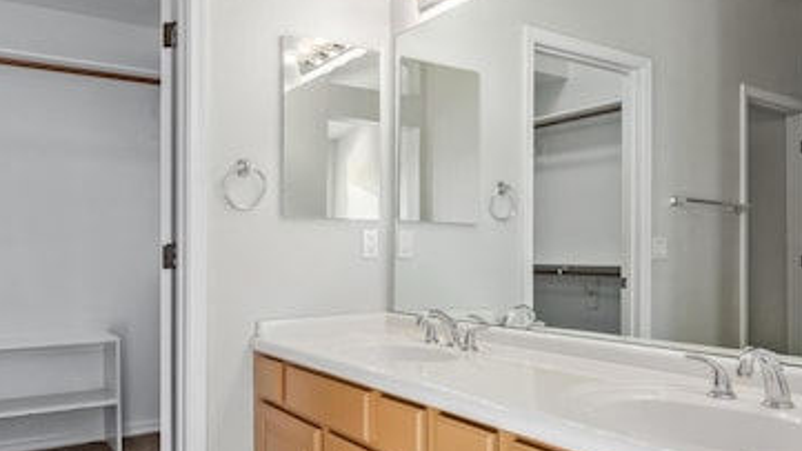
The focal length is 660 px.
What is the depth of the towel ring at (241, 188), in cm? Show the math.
Edge pixels: (259, 166), (228, 205)
Actual span ~ 17.2 cm
Span in the image = sqrt((259 - 228)**2 + (205 - 166)**2) = 50 px
Depth = focal length * actual span / span in the image = 660 * 17.2 / 50 = 227.0 cm
